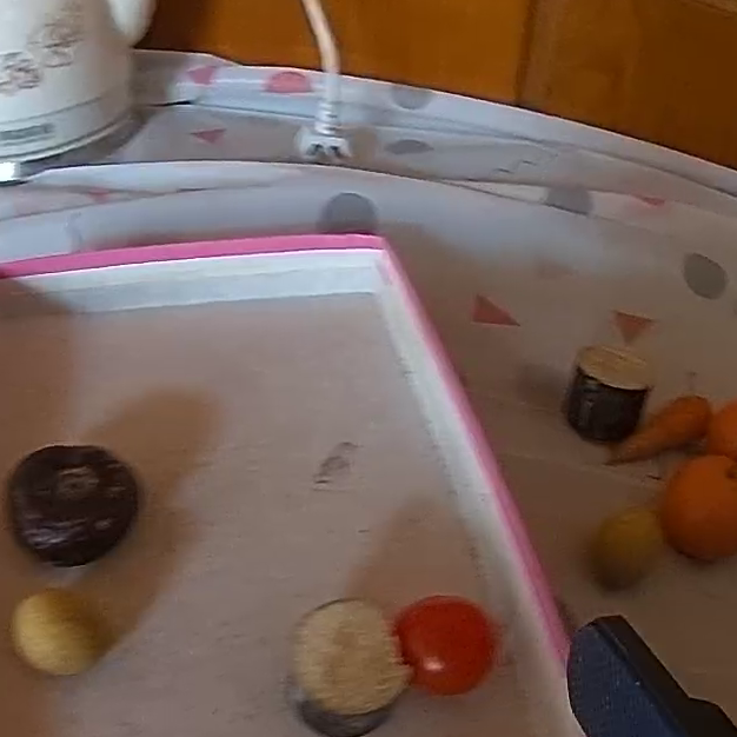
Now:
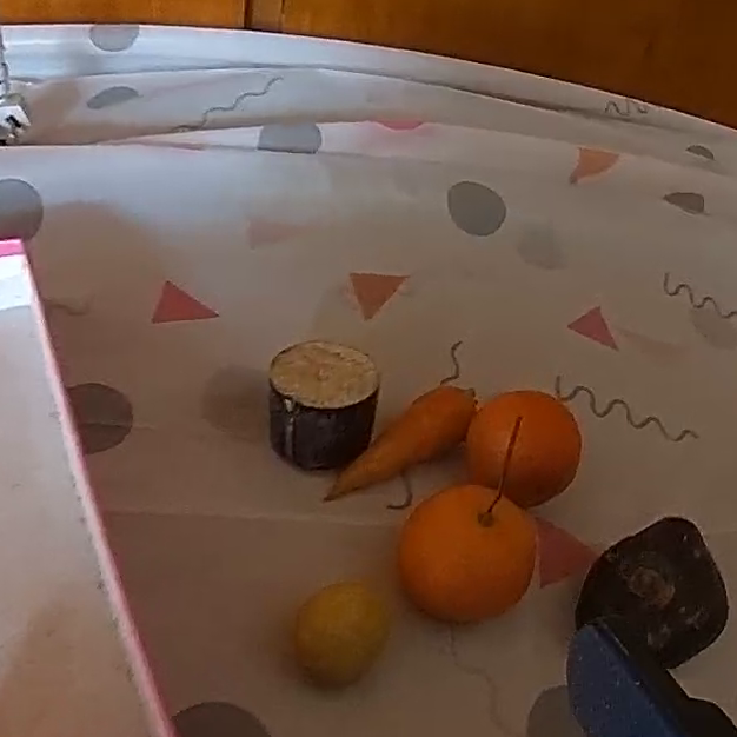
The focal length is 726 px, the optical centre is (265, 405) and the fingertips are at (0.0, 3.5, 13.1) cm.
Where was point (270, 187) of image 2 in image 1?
[553, 236]
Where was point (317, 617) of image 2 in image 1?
[616, 528]
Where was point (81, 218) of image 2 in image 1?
[404, 235]
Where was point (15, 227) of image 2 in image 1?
[351, 234]
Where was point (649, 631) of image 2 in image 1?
out of view
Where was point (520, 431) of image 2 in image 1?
out of view
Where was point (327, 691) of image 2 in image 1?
[610, 590]
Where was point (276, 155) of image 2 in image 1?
[558, 212]
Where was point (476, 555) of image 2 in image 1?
[723, 506]
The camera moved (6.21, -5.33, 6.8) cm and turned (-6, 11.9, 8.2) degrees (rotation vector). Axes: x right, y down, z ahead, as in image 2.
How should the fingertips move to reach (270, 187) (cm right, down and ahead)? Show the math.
Match in image 1: (553, 236)
Lens distortion: too large to triangulate
Depth ~ 32.6 cm
Right of the camera ~ 0.2 cm
Down from the camera ~ -10.1 cm
From the fingertips = (right, down, depth) - fingertips = (0.2, -10.1, 32.6) - (0.0, 3.5, 13.1) = (0.2, -13.6, 19.5) cm
Would closing now pinch that exact spot? no
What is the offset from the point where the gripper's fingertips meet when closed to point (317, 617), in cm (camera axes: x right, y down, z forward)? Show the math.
Match in image 1: (616, 528)
Lens distortion: significant, but it mostly cancels in the depth
With the camera's turn undone = (616, 528) rotated by (6, -11.9, -8.2) degrees = (450, 408)
Shift in y = 408 - 617 = -209 px
Pixels from centre = 408 - 405 = 3 px
Depth = (focal length * move down - pixels from centre * move ahead) / shift = (726 * (-5.33) - 3 * 6.8) / (-209) = (-3869.58 - 20.4) / (-209) = -3889.98 / (-209) = 18.6 cm
Right of the camera ~ 1.4 cm
Down from the camera ~ 5.6 cm
From the fingertips = (right, down, depth) - fingertips = (1.4, 5.6, 18.6) - (0.0, 3.5, 13.1) = (1.4, 2.1, 5.5) cm
Would closing now pinch that exact spot? no
